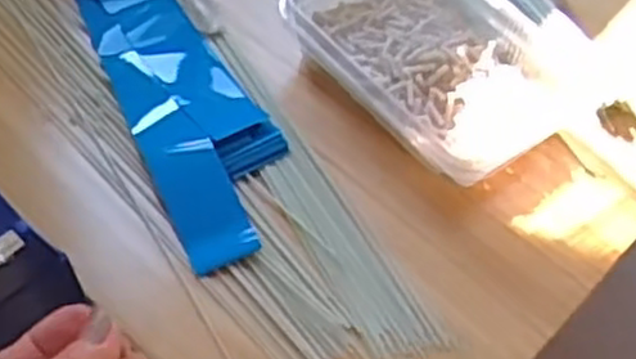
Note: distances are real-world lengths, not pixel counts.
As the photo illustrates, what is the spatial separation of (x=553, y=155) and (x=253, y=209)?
0.628 feet

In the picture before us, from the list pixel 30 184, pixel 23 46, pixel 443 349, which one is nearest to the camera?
pixel 443 349

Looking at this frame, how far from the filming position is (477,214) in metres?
0.54

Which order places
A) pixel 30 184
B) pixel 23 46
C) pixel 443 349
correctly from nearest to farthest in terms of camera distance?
pixel 443 349
pixel 30 184
pixel 23 46

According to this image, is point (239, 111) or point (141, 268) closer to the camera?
point (141, 268)

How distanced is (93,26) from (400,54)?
0.673ft

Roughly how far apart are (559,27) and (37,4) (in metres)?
0.35

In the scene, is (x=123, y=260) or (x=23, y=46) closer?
(x=123, y=260)

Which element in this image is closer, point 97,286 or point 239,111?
point 97,286

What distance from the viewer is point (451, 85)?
56.8cm

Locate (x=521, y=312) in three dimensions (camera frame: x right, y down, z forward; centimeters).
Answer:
(11.4, 7.5, 50.3)

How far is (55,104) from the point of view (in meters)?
0.56

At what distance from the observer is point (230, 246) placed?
1.681 feet

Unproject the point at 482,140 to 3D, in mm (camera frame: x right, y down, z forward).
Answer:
(98, -22, 540)

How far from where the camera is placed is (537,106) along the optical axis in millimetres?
554

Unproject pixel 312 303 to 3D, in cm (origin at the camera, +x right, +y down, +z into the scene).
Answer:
(-0.3, 6.9, 49.8)

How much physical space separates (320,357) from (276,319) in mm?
33

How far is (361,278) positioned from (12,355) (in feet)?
0.67

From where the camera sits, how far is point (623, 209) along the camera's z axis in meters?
0.54

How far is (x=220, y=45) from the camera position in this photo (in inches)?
23.64

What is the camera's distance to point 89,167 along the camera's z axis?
53.7 centimetres

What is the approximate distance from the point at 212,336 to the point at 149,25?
9.04 inches

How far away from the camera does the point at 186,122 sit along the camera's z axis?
548 millimetres
